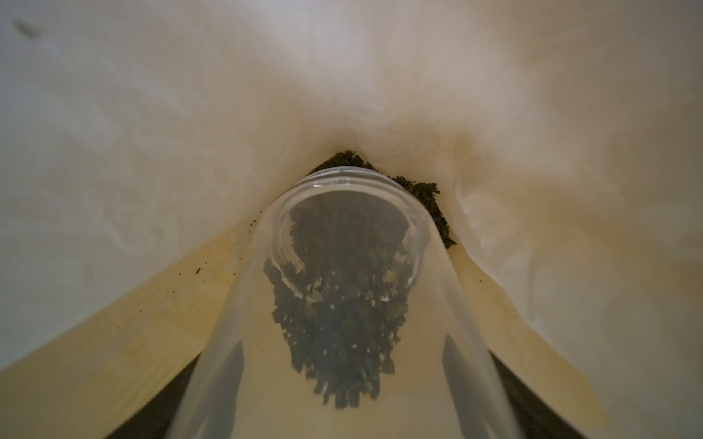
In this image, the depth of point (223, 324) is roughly 86 millimetres.
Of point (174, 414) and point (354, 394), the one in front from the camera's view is point (174, 414).
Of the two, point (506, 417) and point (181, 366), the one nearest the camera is point (506, 417).
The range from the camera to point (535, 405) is 62 millimetres.
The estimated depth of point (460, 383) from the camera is 87 millimetres.
